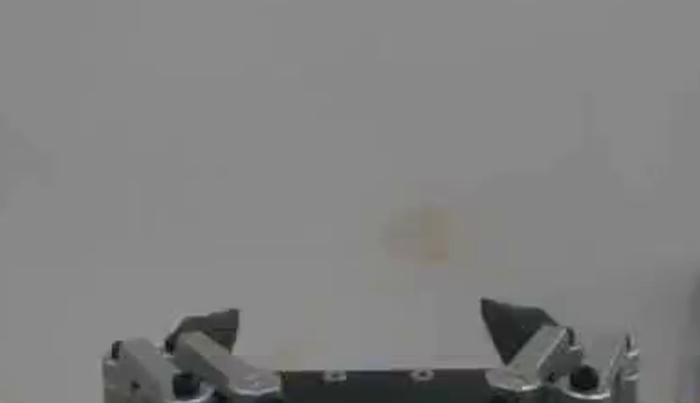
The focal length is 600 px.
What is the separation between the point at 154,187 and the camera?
0.69 metres

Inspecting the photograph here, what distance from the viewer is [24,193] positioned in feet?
2.21

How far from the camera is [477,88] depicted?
2.347 ft

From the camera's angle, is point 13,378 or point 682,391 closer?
point 13,378

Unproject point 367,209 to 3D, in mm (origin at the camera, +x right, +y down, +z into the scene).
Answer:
(20, 9, 716)

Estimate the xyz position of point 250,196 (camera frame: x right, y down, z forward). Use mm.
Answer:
(-118, -6, 701)

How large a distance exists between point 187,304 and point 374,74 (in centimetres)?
34.9

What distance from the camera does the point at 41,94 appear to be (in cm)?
66.6

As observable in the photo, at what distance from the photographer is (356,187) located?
2.337ft

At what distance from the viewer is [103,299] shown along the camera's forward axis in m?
0.69

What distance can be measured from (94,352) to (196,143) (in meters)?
0.27

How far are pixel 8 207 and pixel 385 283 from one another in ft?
1.47

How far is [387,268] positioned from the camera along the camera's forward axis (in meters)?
0.72

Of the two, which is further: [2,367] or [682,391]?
[682,391]

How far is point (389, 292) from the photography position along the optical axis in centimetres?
72.6

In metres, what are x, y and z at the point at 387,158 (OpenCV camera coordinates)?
(0.044, -0.052, 0.713)

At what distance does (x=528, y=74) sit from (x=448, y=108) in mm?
108

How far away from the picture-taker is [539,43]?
71.8 cm

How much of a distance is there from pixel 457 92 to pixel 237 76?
261mm

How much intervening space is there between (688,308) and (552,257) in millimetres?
191
